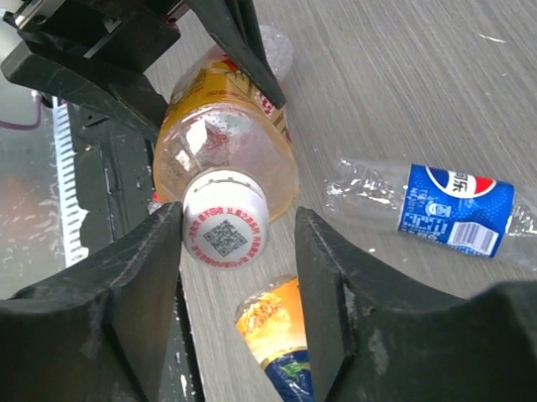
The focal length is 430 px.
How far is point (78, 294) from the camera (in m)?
0.070
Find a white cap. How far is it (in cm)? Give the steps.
Pixel: (226, 209)
Opposite edges: (224, 267), (228, 170)
Span in pixels = √((228 - 224)² + (267 - 170)²) = 97 px
Actual span ≈ 3.4 cm
Depth = focal length × actual span / span in pixels = 430 × 3.4 / 97 = 15.1 cm
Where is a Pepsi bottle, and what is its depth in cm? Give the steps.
Pixel: (494, 219)
Opposite edges: (478, 256), (497, 181)
Span in pixels = √((497 - 478)² + (256 - 181)²) = 77 px
Actual span ≈ 6.2 cm
Depth = focal length × actual span / span in pixels = 430 × 6.2 / 77 = 34.6 cm
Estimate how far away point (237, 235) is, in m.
0.142
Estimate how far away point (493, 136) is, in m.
0.388
